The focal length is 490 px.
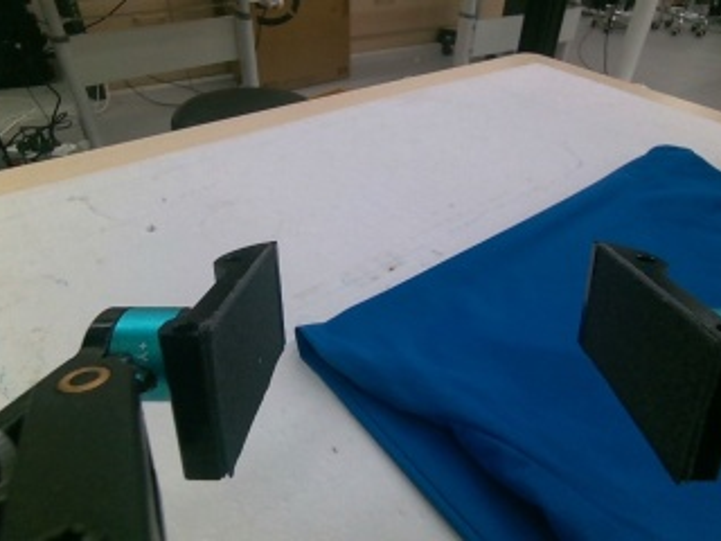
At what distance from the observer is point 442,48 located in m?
2.954

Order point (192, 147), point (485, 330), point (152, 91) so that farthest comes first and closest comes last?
1. point (152, 91)
2. point (192, 147)
3. point (485, 330)

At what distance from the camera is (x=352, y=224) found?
31.6 centimetres

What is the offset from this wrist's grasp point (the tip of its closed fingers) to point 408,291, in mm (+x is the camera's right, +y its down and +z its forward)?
(9, 9, 149)

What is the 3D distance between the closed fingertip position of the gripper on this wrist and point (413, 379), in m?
0.108

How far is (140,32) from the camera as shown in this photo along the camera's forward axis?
5.166 ft

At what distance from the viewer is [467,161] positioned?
1.277 feet

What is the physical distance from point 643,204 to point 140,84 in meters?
2.384

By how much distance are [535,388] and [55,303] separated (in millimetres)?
238

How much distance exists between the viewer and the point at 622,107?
0.498 m

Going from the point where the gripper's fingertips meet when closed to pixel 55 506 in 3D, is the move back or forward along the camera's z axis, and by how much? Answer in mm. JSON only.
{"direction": "back", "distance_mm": 62}

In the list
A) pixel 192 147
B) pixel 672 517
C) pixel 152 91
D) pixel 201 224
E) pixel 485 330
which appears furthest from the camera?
pixel 152 91

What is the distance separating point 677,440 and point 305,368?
170 mm

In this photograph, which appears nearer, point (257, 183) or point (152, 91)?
point (257, 183)

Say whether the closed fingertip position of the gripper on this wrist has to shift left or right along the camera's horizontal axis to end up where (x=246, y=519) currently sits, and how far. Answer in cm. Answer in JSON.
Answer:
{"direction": "left", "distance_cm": 5.6}

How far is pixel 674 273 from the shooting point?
0.914 feet

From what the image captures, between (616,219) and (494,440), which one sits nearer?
(494,440)

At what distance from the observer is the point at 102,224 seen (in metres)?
0.313

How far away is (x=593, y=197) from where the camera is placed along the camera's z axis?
0.333 metres

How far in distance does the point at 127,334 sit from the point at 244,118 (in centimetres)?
39.7

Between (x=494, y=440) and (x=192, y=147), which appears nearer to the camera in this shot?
(x=494, y=440)

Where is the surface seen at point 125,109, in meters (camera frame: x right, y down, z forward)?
(-0.987, -0.679, 2.112)

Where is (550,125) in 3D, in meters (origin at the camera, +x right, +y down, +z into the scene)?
(0.182, -0.139, 0.456)

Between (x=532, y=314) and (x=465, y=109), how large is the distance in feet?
0.961

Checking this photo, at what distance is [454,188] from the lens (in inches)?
13.97

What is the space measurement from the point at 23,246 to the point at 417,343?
0.771 ft

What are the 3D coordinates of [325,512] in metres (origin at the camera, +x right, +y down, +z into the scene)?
(-0.012, 0.087, 0.175)
